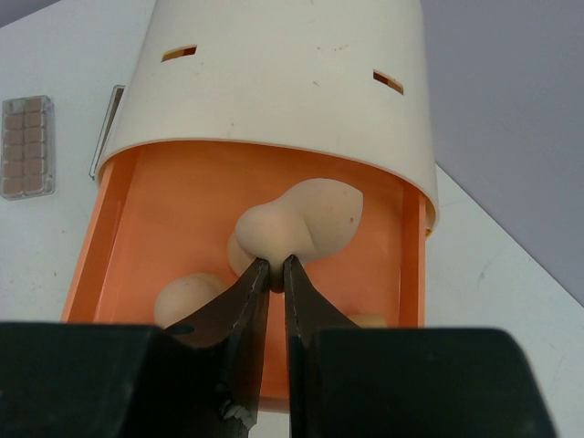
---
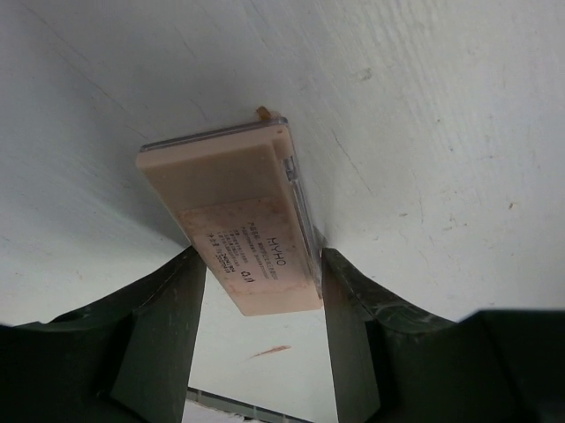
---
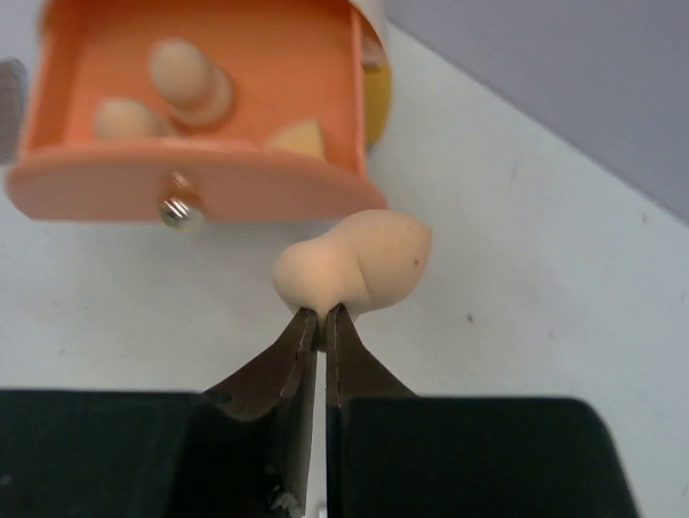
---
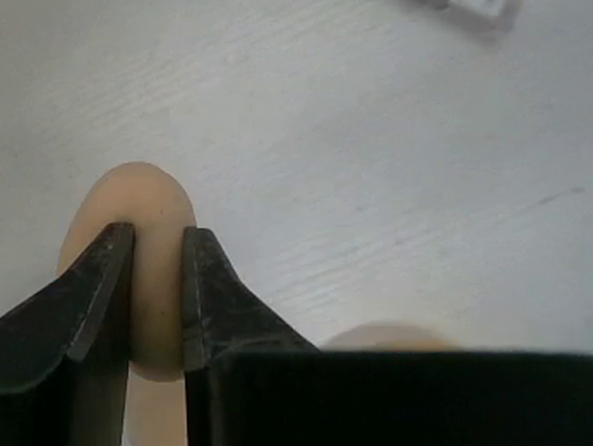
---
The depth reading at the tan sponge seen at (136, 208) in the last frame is 15.7 centimeters.
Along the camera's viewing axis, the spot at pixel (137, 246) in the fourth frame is 14.1 centimeters out.
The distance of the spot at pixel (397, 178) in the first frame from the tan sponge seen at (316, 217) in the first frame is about 11.7 centimeters.
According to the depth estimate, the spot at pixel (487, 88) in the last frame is 28.7 centimeters from the camera.
